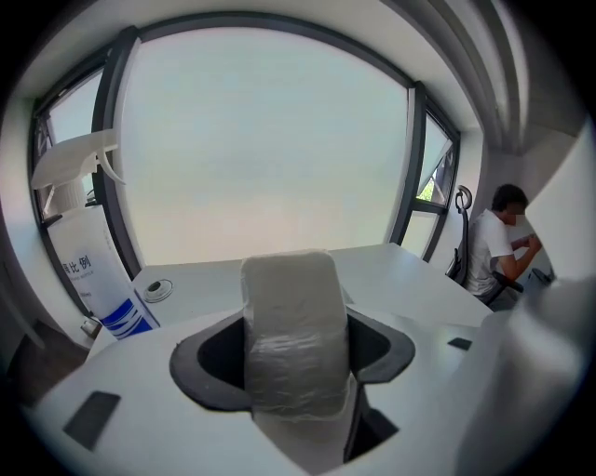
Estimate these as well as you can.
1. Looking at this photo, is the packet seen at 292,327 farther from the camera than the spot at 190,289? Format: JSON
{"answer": false}
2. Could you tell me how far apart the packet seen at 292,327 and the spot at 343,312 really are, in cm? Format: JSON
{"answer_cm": 3.3}
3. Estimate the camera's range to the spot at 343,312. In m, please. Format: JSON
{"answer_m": 0.081}
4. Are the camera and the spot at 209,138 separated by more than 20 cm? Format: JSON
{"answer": true}
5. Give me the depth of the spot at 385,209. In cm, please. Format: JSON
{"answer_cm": 85.3}
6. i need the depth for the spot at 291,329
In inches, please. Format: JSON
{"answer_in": 2.9}
